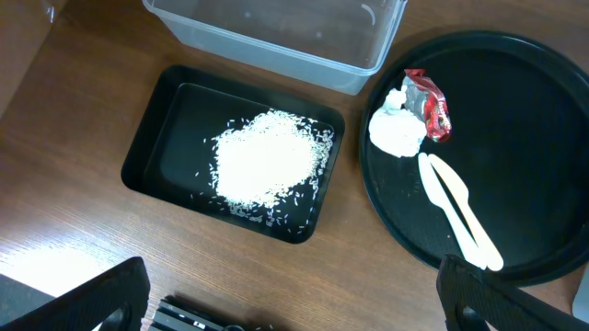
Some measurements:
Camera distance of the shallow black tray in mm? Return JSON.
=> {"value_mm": 425}
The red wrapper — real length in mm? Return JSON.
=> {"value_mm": 101}
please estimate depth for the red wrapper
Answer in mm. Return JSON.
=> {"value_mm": 396}
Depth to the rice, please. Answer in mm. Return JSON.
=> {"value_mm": 430}
